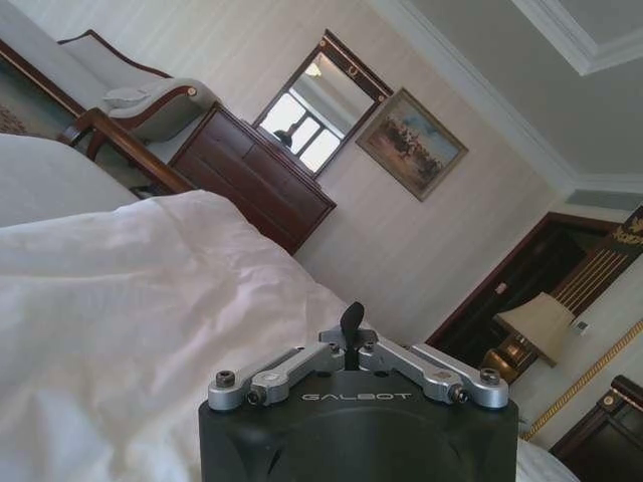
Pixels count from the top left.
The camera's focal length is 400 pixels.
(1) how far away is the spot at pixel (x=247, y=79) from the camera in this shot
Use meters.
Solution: 3.221m
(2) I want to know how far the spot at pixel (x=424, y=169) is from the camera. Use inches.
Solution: 135.7in
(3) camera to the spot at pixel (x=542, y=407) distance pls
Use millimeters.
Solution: 2264mm
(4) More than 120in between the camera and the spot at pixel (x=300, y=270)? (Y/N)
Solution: N
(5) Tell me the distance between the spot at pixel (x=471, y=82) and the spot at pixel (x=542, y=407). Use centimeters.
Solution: 254.8cm
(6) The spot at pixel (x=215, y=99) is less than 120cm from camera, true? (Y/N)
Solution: N
